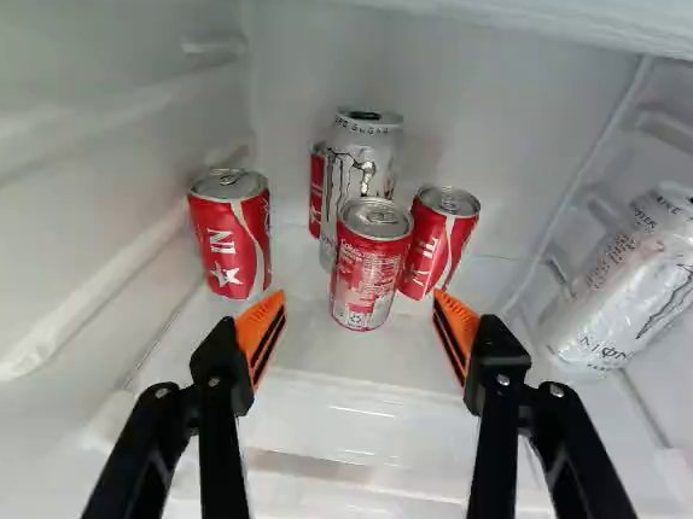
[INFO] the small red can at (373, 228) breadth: 1.9 in
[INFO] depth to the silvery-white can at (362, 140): 8.5 in
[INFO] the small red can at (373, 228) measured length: 4.3 in
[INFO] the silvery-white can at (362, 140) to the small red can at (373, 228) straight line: 2.7 in
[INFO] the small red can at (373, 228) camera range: 8.0 in
